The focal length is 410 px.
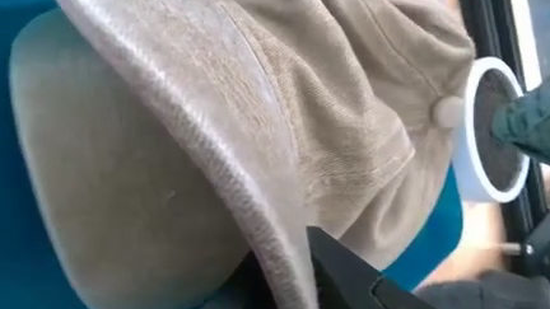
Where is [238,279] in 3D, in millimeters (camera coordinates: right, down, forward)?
(-7, 23, 74)

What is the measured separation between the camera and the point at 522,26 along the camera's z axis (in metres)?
0.456

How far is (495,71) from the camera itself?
0.279 m

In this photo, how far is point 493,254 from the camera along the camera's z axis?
404 millimetres

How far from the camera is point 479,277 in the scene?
1.237ft

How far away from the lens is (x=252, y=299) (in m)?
0.066

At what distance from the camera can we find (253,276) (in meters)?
0.074

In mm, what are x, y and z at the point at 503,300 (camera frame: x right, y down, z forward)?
(186, 120, 336)

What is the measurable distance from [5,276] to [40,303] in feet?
0.051

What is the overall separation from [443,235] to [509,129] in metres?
0.088

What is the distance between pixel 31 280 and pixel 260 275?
0.113 m

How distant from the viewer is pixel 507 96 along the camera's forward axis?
0.288 meters

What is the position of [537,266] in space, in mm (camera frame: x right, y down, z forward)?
(271, 116, 428)

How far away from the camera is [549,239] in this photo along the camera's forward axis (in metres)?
0.447

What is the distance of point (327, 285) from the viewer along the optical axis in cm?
7.5
